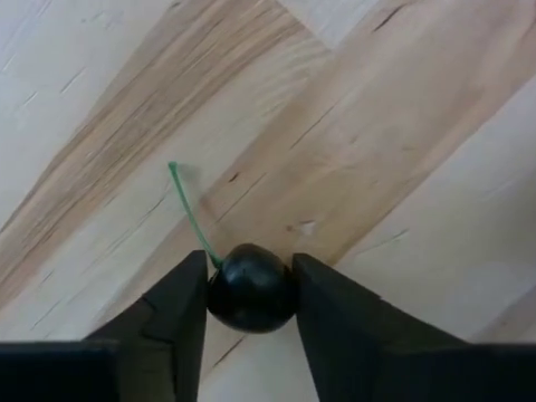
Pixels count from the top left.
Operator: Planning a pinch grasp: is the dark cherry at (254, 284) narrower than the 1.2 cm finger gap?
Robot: No
